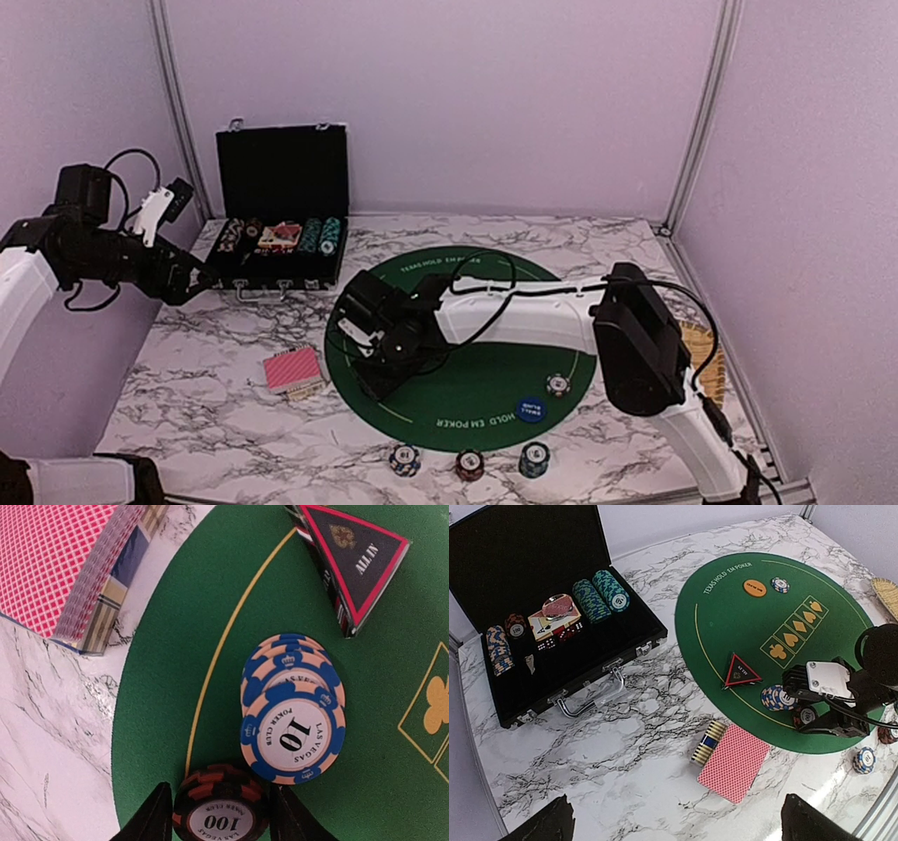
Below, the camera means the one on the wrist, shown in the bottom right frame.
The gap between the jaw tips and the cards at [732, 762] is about 222 mm.
